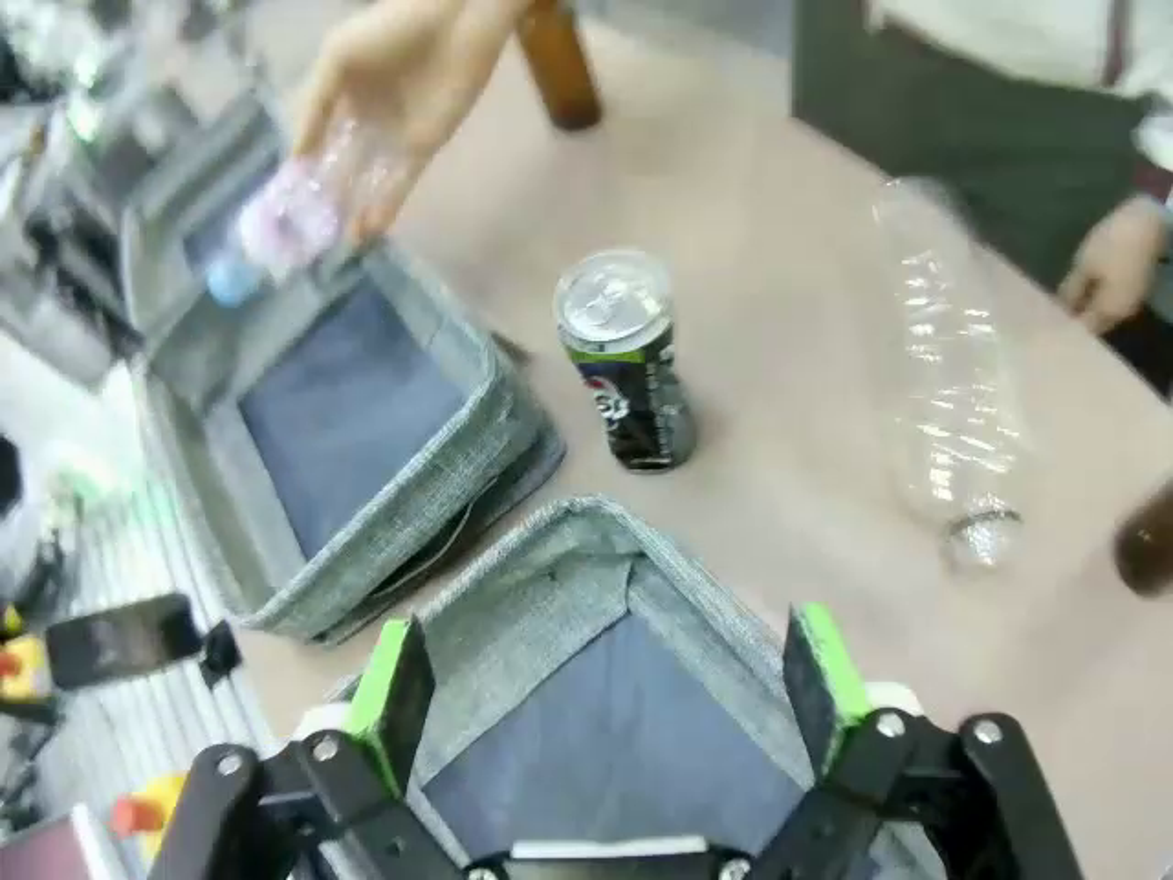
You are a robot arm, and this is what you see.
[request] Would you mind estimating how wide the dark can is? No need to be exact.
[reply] 47 millimeters
